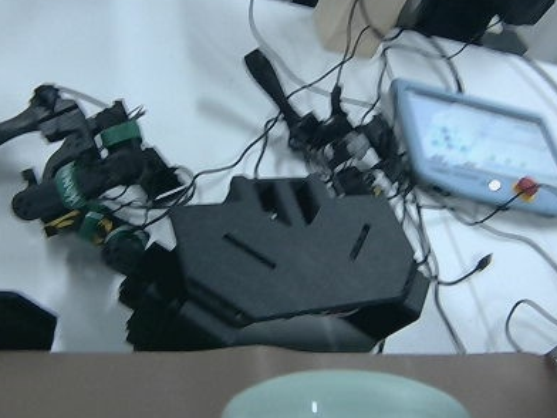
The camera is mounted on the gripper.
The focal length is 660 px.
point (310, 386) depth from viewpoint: 134 mm
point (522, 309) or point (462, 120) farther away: point (462, 120)
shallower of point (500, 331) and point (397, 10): point (500, 331)
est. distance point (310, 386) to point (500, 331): 666 mm
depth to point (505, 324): 757 mm
